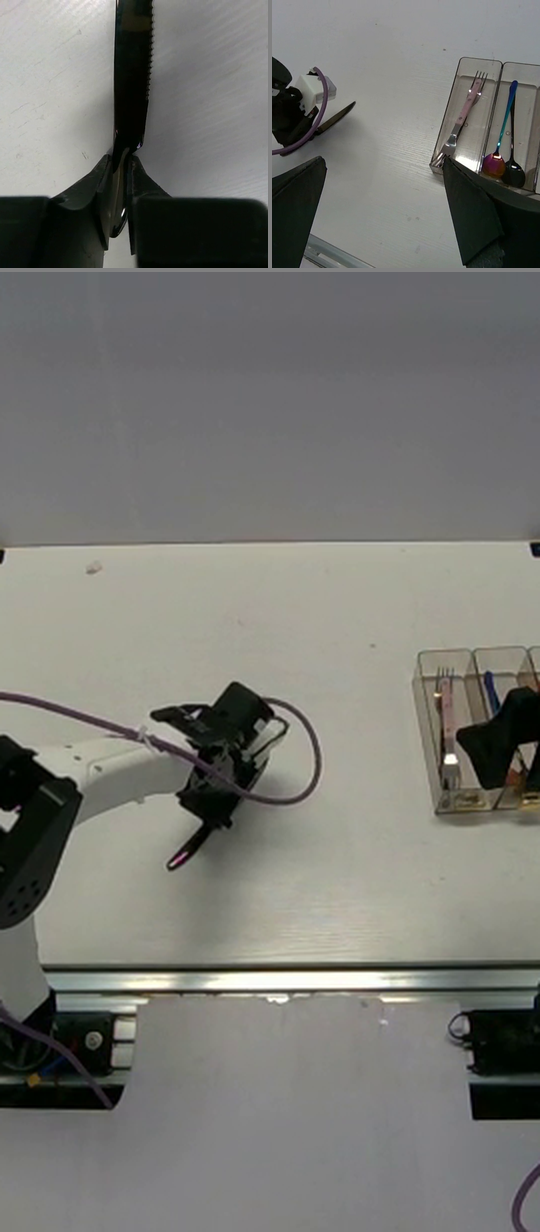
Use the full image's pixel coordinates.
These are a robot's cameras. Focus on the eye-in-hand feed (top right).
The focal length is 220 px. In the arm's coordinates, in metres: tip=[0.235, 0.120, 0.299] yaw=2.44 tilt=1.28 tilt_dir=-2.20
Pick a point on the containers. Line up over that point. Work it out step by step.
Containers: at (480, 62)
Spot straight below the gripper: (426, 202)
Error right in the picture ≈ 0.123 m
Error up in the picture ≈ 0.252 m
Picture right, in the arm's axes = (cos(yaw), sin(yaw)) = (cos(2.44), sin(2.44)) = (-0.764, 0.645)
Picture up, in the arm's axes = (-sin(yaw), cos(yaw)) = (-0.645, -0.764)
Move = error right × picture right + error up × picture up = 0.123 × (-0.764, 0.645) + 0.252 × (-0.645, -0.764) = (-0.257, -0.113) m
Target = tip + move = (0.235, 0.120) + (-0.257, -0.113) = (-0.022, 0.007) m
Distance to move = √((-0.257)² + (-0.113)²) = 0.281 m
Lined up already (within 0.02 m)? 0.281 ≥ 0.02, so no
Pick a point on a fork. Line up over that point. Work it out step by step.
Fork: at (463, 114)
Spot straight below the gripper: (426, 202)
Error right in the picture ≈ 0.079 m
Error up in the picture ≈ 0.152 m
Picture right, in the arm's axes = (cos(yaw), sin(yaw)) = (cos(2.44), sin(2.44)) = (-0.764, 0.645)
Picture up, in the arm's axes = (-sin(yaw), cos(yaw)) = (-0.645, -0.764)
Move = error right × picture right + error up × picture up = 0.079 × (-0.764, 0.645) + 0.152 × (-0.645, -0.764) = (-0.158, -0.065) m
Target = tip + move = (0.235, 0.120) + (-0.158, -0.065) = (0.077, 0.055) m
Distance to move = √((-0.158)² + (-0.065)²) = 0.171 m
Lined up already (within 0.02 m)? 0.171 ≥ 0.02, so no
